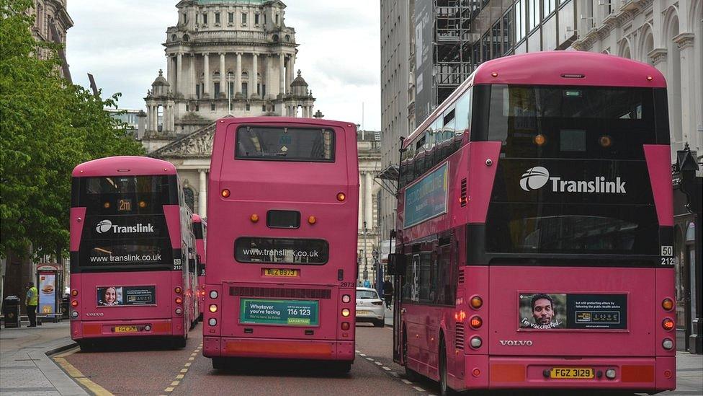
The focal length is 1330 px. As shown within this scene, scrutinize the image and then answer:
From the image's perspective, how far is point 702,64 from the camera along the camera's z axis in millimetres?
26953

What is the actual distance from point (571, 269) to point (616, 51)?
19.8 m

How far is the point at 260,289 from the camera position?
66.0 ft

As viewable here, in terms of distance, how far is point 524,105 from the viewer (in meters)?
14.0

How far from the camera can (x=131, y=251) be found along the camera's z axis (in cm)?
2730

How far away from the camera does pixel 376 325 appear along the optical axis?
154ft

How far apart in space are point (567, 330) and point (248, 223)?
7.42m

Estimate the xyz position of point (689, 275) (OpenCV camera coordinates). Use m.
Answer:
(7.00, 1.61, 27.62)

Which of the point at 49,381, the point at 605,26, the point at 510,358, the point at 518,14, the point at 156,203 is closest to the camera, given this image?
the point at 510,358

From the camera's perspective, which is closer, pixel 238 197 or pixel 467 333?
pixel 467 333

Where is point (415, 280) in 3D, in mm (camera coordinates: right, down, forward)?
(912, 1162, 18875)

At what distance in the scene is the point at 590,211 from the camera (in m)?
13.8

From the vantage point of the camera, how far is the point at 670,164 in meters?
14.1

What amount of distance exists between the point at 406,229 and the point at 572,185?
6.51 m

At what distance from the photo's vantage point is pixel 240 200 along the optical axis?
20.2 m

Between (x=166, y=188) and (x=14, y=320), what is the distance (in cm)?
2057

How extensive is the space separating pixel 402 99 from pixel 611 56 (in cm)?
6072

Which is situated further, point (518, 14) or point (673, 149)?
point (518, 14)

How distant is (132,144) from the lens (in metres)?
65.0

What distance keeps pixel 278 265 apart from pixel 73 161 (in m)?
25.1

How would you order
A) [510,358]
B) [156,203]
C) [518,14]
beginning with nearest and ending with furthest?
[510,358] < [156,203] < [518,14]

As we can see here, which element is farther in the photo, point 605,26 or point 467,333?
point 605,26

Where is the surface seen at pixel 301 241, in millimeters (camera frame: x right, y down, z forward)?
(-758, 655, 20203)
